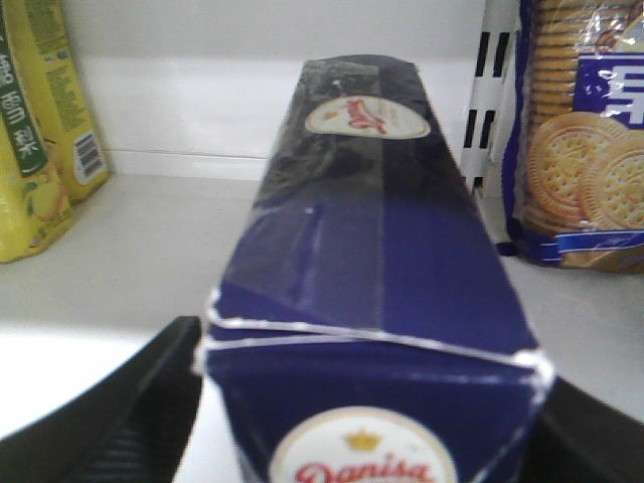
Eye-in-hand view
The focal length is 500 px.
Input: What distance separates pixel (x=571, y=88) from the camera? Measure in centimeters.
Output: 24.1 centimeters
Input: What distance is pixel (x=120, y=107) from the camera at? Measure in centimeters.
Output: 36.2 centimeters
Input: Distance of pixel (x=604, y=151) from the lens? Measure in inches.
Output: 9.4 inches
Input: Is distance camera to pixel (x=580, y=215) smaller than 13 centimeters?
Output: no
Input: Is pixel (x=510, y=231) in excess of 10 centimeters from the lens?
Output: yes
